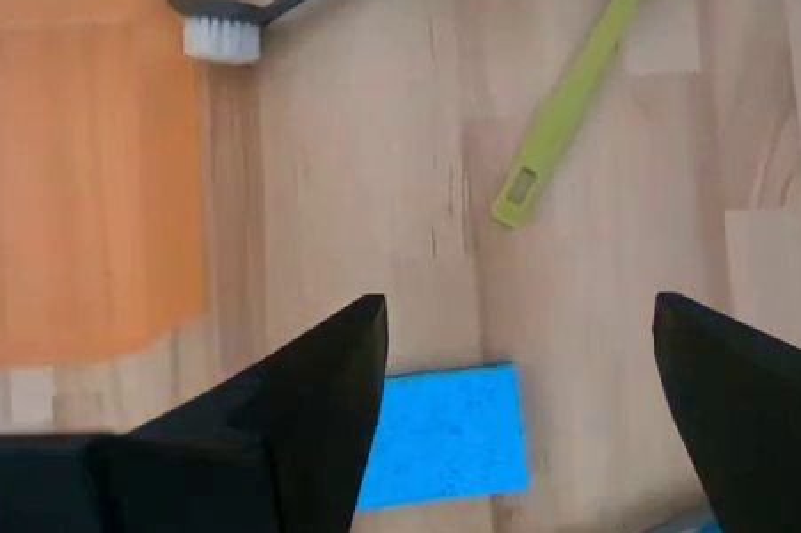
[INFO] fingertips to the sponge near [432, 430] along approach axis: 14.1 cm
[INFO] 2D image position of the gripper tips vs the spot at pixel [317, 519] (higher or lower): higher
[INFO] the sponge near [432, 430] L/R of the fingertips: left
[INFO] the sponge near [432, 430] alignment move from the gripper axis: left by 3.2 cm, down by 14.3 cm
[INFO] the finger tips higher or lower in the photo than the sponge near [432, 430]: higher
